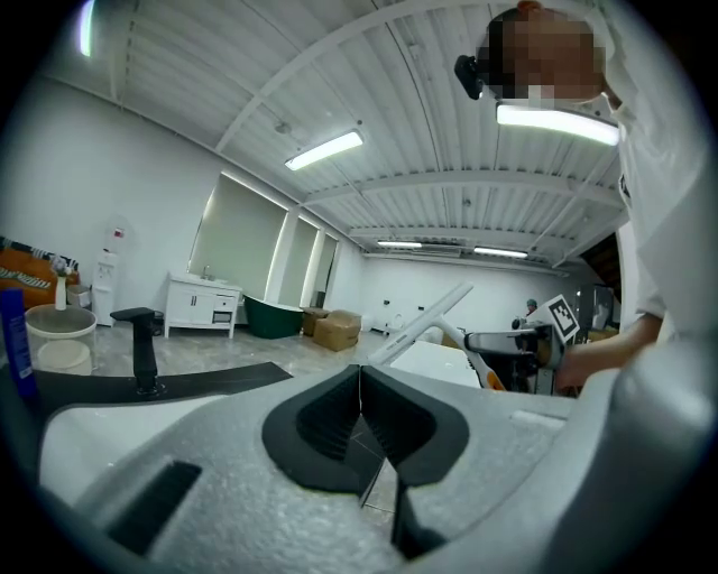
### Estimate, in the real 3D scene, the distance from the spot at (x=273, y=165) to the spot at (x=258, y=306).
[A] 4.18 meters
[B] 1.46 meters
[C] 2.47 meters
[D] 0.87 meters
[C] 2.47 meters

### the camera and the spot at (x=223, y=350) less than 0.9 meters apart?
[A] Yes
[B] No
[B] No

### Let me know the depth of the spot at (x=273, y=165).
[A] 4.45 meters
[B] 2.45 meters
[B] 2.45 meters

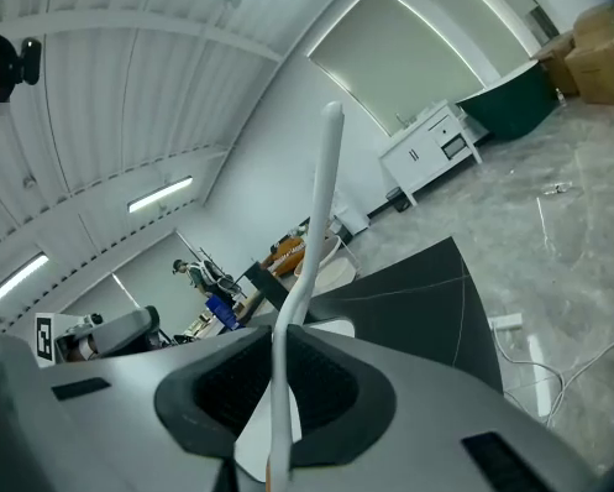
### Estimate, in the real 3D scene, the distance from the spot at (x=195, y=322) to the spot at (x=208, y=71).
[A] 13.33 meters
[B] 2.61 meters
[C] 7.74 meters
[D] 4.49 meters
[D] 4.49 meters

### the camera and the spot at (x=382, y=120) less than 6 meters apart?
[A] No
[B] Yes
[B] Yes

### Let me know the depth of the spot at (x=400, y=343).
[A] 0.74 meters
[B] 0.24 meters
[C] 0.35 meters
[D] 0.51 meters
[B] 0.24 meters

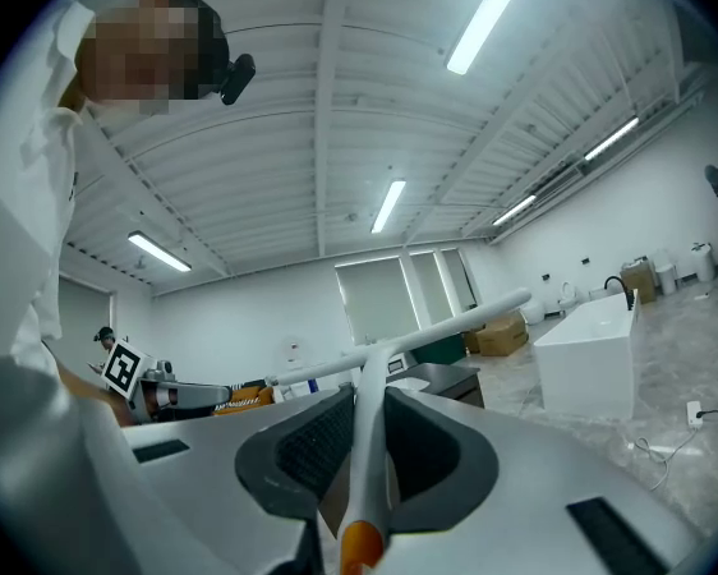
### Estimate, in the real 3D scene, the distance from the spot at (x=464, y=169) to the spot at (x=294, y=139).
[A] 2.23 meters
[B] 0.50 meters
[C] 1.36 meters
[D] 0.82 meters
[A] 2.23 meters

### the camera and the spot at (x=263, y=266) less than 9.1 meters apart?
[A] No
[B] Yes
[B] Yes

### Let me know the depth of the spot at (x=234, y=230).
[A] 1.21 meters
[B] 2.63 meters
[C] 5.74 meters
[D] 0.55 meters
[B] 2.63 meters

